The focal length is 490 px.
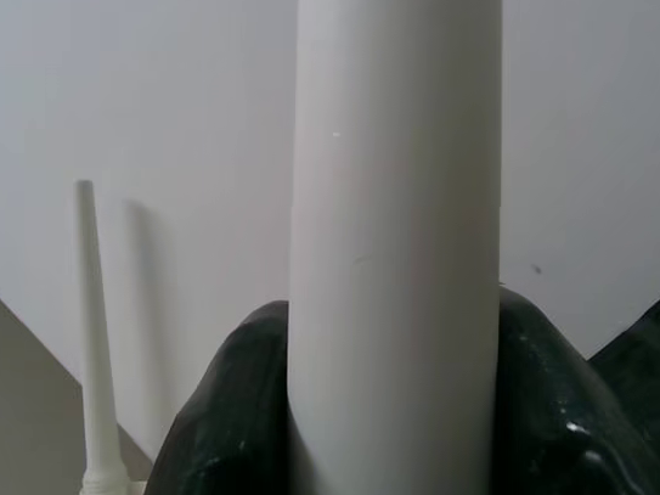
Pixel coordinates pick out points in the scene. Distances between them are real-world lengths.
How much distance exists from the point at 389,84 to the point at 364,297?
0.087 ft

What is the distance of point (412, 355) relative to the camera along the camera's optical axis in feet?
0.196

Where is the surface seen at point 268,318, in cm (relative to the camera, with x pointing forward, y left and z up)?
(7.8, 1.0, -1.1)

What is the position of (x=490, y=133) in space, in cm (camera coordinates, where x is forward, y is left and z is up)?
(6.6, -2.1, 1.5)

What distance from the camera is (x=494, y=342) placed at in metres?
0.066

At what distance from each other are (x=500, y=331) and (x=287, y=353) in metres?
0.031

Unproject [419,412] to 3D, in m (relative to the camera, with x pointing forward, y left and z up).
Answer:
(0.060, -0.011, -0.020)

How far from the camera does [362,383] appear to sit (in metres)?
0.060

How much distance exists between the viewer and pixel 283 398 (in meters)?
0.065

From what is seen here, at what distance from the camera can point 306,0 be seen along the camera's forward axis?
0.068 metres

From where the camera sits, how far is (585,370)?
0.063 m

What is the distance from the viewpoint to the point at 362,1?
0.062 m

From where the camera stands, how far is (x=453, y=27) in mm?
62

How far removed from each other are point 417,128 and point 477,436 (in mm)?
40

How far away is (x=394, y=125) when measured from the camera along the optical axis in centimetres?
6.1

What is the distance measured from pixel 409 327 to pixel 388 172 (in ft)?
0.063

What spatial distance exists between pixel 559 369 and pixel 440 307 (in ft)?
0.056
